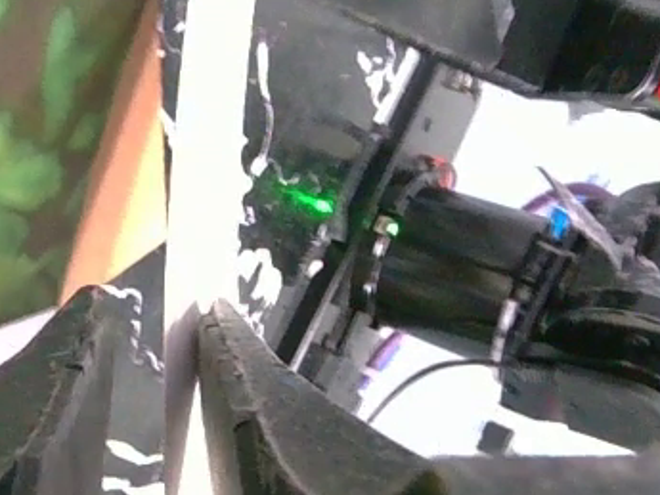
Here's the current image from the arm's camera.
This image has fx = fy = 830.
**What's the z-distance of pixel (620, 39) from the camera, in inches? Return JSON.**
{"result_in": 7.3}

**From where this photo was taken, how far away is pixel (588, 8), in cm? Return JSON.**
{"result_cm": 20.0}

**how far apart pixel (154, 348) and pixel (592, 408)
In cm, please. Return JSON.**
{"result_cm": 15.3}

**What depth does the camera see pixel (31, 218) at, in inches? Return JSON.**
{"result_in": 6.5}

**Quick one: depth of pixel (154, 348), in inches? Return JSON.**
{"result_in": 9.1}

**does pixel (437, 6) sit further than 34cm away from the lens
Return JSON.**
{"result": false}

